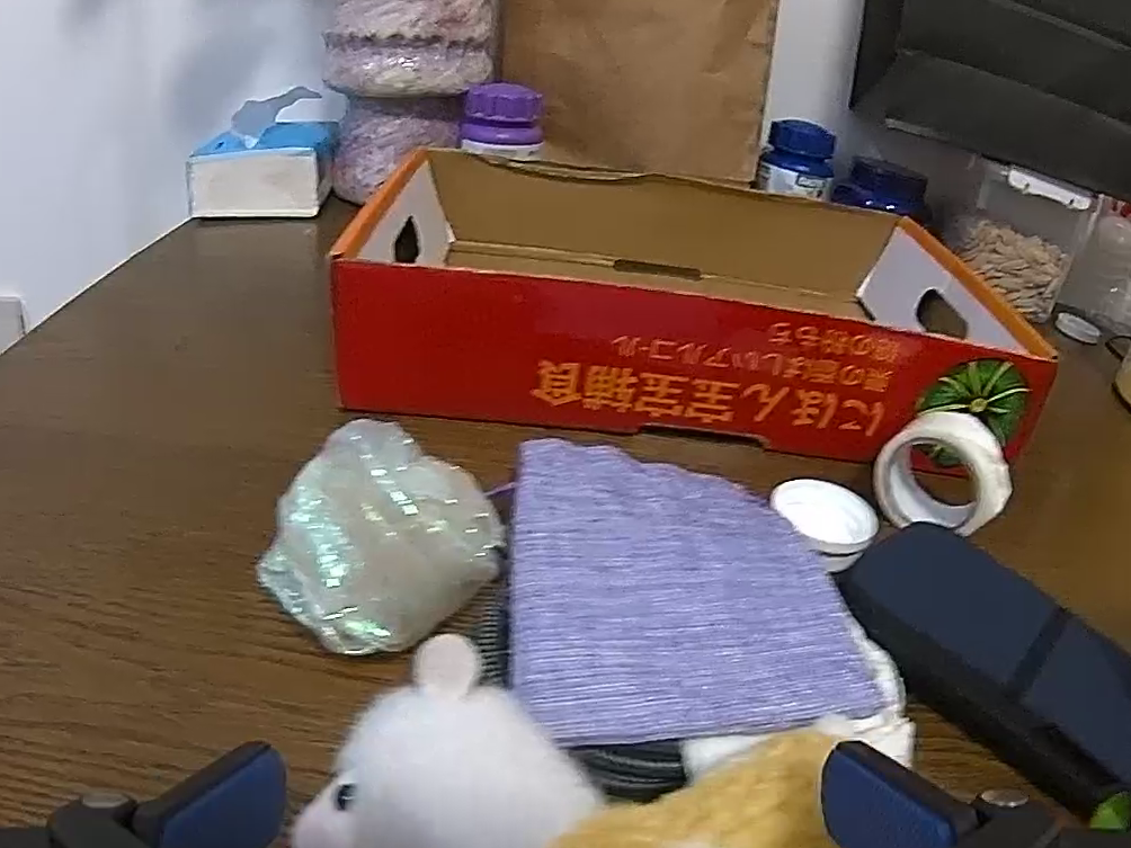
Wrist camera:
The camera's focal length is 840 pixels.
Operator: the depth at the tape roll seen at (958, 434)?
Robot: The camera is 30.2 cm from the tape roll seen at (958, 434).
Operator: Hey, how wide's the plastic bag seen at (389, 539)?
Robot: About 6.0 cm across.
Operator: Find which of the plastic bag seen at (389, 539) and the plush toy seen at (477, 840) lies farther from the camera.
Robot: The plastic bag is further away.
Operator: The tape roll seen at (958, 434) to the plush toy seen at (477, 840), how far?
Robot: 24.9 cm
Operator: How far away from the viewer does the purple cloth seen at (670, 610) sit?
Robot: The depth is 23.6 cm.
